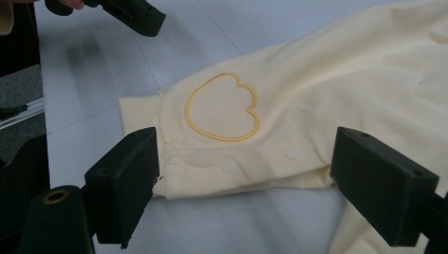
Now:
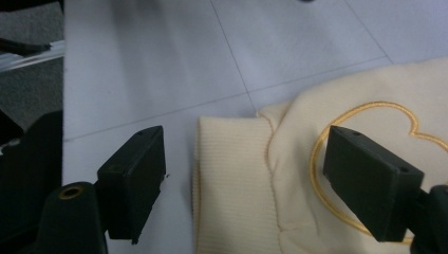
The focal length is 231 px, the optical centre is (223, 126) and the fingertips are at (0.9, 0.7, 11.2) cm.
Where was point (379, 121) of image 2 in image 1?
[222, 84]
